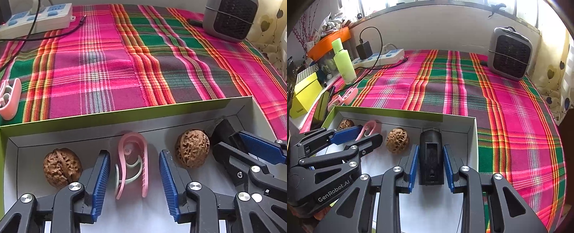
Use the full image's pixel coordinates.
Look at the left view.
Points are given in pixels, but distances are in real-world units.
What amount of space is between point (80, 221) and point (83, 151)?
0.225 ft

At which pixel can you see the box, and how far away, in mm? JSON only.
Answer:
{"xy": [107, 118], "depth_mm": 115}

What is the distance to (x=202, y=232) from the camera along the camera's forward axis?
0.162 feet

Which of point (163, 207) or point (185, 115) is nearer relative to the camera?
point (163, 207)

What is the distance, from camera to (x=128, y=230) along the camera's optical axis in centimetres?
10.0

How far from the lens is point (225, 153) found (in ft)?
0.424

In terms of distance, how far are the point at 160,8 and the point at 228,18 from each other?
17.1 centimetres

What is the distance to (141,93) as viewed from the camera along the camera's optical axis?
0.173 m

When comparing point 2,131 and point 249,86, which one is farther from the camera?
point 249,86

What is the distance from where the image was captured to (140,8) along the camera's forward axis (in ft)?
1.071

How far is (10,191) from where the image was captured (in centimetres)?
8.4

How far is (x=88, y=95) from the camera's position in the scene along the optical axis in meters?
0.161

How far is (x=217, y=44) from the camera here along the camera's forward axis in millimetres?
284

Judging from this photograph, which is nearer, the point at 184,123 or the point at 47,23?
the point at 184,123

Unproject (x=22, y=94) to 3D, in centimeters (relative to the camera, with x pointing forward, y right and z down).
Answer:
(14.6, -13.3, -2.4)

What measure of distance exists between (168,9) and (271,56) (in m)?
0.470

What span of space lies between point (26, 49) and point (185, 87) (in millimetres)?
235

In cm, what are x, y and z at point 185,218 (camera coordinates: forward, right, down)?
(6.7, 2.1, 4.9)

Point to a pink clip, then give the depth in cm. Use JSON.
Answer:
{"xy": [133, 164], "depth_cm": 11.7}
